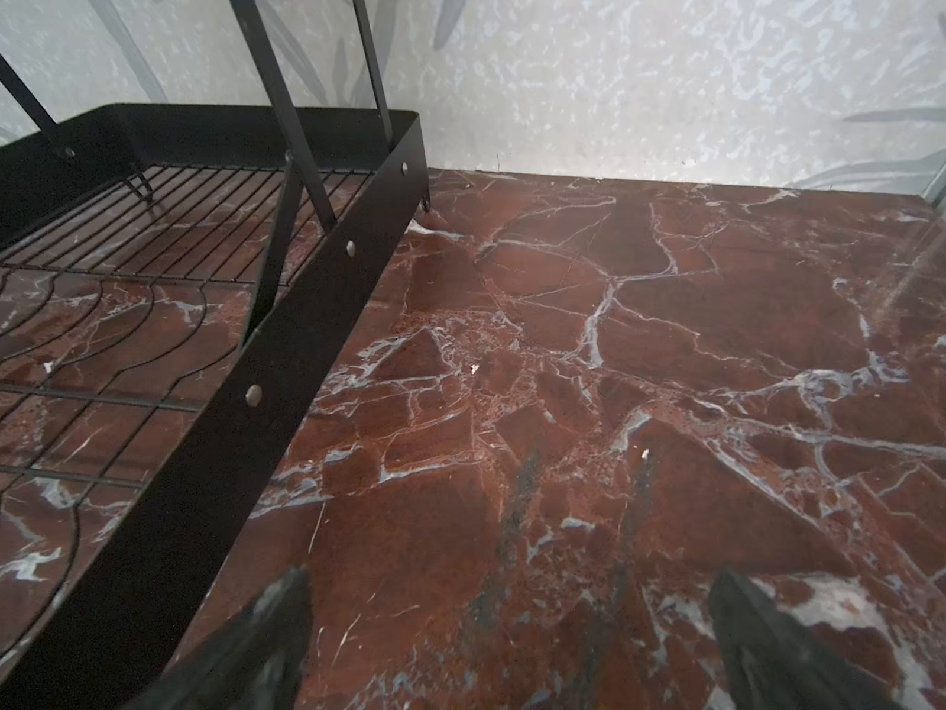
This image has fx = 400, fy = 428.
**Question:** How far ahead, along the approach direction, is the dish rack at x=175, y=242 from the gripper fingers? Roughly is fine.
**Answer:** The dish rack: 27 cm.

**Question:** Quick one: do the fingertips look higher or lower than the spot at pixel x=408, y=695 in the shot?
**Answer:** The fingertips are higher in the shot.

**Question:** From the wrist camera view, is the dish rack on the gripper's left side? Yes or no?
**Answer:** yes

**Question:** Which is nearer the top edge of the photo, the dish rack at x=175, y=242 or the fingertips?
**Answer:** The dish rack at x=175, y=242 is nearer the top of the photo than the fingertips.

